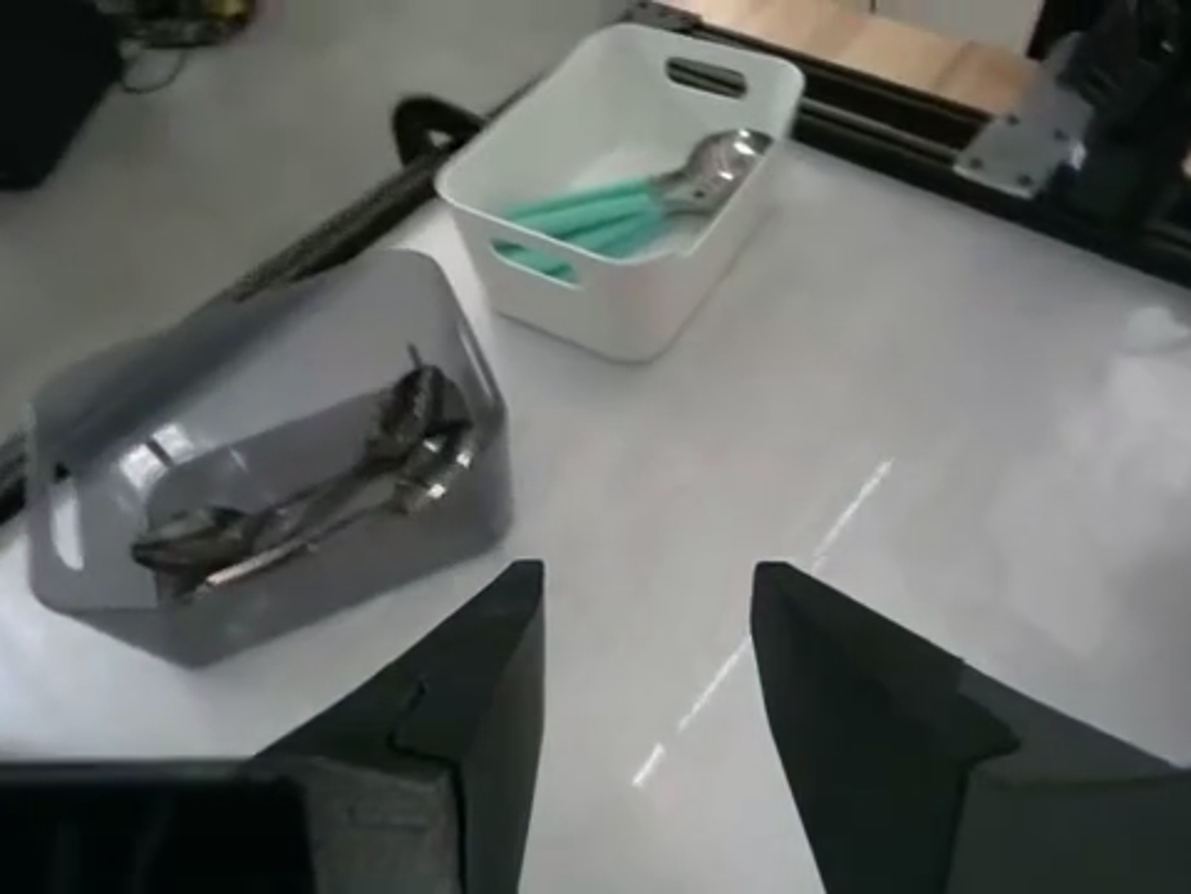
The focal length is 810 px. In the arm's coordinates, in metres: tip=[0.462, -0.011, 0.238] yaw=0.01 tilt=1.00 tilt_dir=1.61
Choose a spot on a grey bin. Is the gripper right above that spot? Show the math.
Grey bin: pixel (100, 425)
Spot straight below the gripper: (633, 890)
Offset right in the picture: about -0.270 m
Offset up in the picture: about 0.211 m
Picture right, in the arm's axes = (cos(yaw), sin(yaw)) = (cos(0.01), sin(0.01)) = (1.000, 0.010)
Picture up, in the arm's axes = (-sin(yaw), cos(yaw)) = (-0.010, 1.000)
Move = offset right * picture right + offset up * picture up = -0.270 * (1.000, 0.010) + 0.211 * (-0.010, 1.000) = (-0.272, 0.208) m
New position = tip + move = (0.462, -0.011) + (-0.272, 0.208) = (0.190, 0.197) m
Length of the move = sqrt((-0.272)^2 + 0.208^2) = 0.342 m
Lined up (within 0.02 m)? 0.342 >= 0.02, so no
